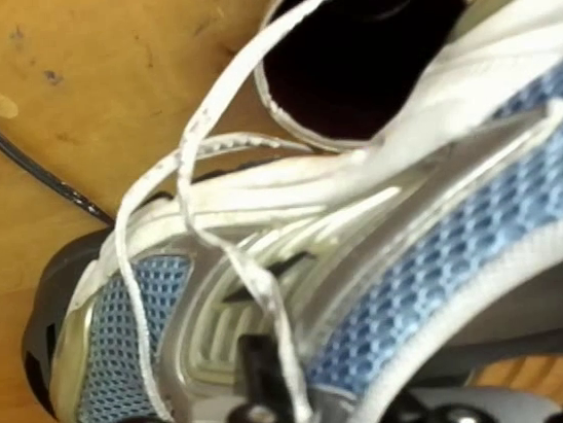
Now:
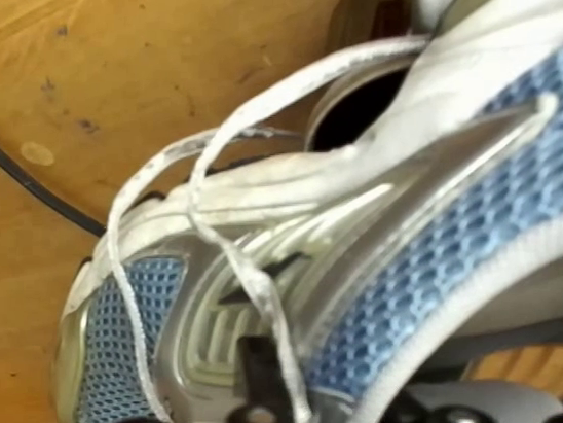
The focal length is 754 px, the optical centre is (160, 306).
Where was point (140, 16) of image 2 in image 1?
out of view
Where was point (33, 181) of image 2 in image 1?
out of view
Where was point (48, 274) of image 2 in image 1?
[5, 238]
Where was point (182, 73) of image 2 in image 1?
[143, 23]
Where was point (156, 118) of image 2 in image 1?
[117, 70]
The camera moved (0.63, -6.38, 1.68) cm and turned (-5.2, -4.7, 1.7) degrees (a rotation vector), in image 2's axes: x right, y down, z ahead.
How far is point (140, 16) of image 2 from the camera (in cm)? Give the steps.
In image 1: out of view, so can't triangulate
Depth ≈ 30.1 cm
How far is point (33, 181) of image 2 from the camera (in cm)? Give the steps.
In image 1: out of view, so can't triangulate
Depth ≈ 38.1 cm
